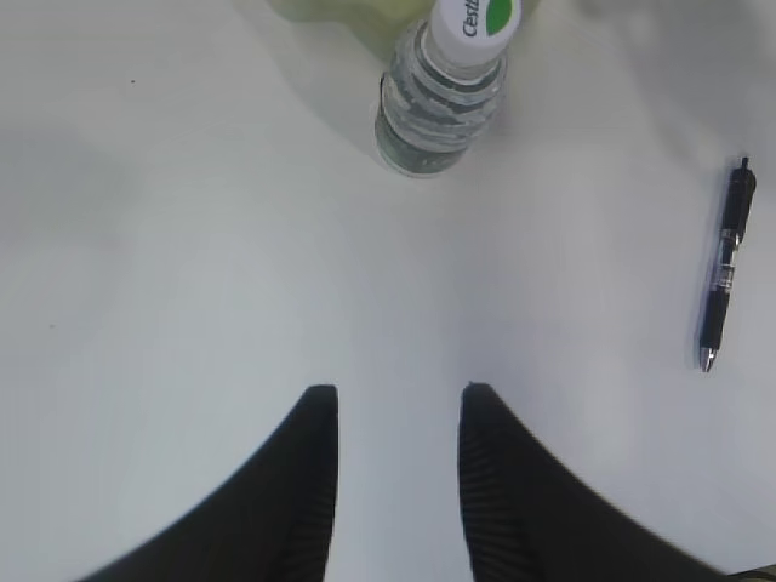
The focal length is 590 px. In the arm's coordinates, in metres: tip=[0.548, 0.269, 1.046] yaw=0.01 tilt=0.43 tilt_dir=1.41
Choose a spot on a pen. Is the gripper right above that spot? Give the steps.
Pen: pixel (742, 187)
Going straight down, the gripper lands at: (361, 346)
Gap right in the image ~ 0.254 m
Gap up in the image ~ 0.110 m
Image right, in the arm's axes = (cos(yaw), sin(yaw)) = (cos(0.01), sin(0.01)) = (1.000, 0.010)
Image up, in the arm's axes = (-sin(yaw), cos(yaw)) = (-0.010, 1.000)
Move = gap right * image right + gap up * image up = 0.254 * (1.000, 0.010) + 0.110 * (-0.010, 1.000) = (0.253, 0.113) m
New position = tip + move = (0.548, 0.269) + (0.253, 0.113) = (0.801, 0.382) m
Length of the move = sqrt(0.253**2 + 0.113**2) = 0.277 m
Lined up (within 0.02 m)? 0.277 >= 0.02, so no
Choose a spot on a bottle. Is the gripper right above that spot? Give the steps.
Bottle: pixel (443, 81)
Going straight down, the gripper lands at: (361, 346)
Gap right in the image ~ 0.029 m
Gap up in the image ~ 0.125 m
Image right, in the arm's axes = (cos(yaw), sin(yaw)) = (cos(0.01), sin(0.01)) = (1.000, 0.010)
Image up, in the arm's axes = (-sin(yaw), cos(yaw)) = (-0.010, 1.000)
Move = gap right * image right + gap up * image up = 0.029 * (1.000, 0.010) + 0.125 * (-0.010, 1.000) = (0.028, 0.125) m
New position = tip + move = (0.548, 0.269) + (0.028, 0.125) = (0.576, 0.394) m
Length of the move = sqrt(0.028**2 + 0.125**2) = 0.128 m
Lined up (within 0.02 m)? 0.128 >= 0.02, so no
